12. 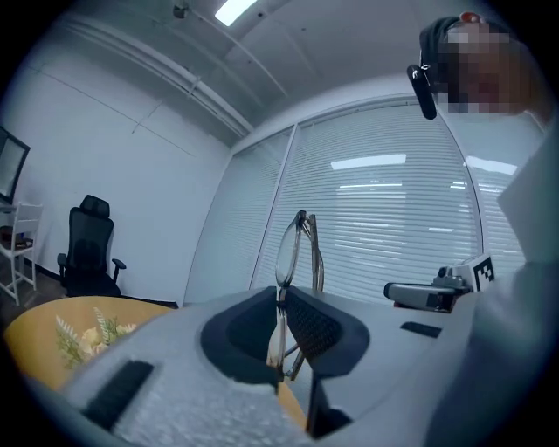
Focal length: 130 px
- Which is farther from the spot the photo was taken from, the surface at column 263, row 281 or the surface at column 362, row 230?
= surface at column 263, row 281
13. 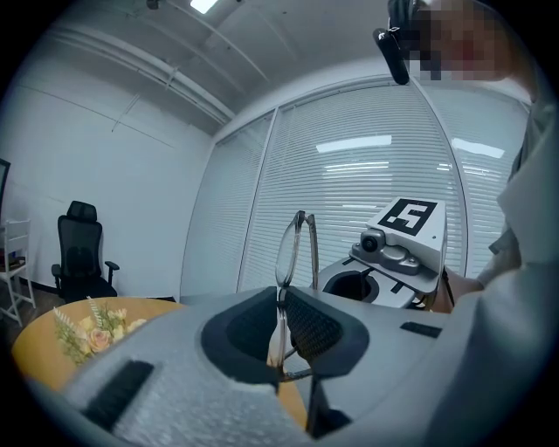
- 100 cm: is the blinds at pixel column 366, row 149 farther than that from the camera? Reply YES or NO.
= NO
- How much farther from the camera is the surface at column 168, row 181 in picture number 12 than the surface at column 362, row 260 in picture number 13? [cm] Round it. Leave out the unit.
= 123
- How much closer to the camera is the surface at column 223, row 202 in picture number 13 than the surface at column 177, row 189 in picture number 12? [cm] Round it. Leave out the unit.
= 36
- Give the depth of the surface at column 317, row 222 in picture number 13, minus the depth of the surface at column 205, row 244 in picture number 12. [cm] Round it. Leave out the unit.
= -73
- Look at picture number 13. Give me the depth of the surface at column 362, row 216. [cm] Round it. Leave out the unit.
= 51
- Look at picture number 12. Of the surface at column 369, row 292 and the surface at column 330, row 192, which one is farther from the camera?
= surface at column 330, row 192
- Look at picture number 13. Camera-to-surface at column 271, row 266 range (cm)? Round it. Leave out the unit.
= 70
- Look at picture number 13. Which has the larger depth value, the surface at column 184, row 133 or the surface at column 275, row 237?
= surface at column 184, row 133
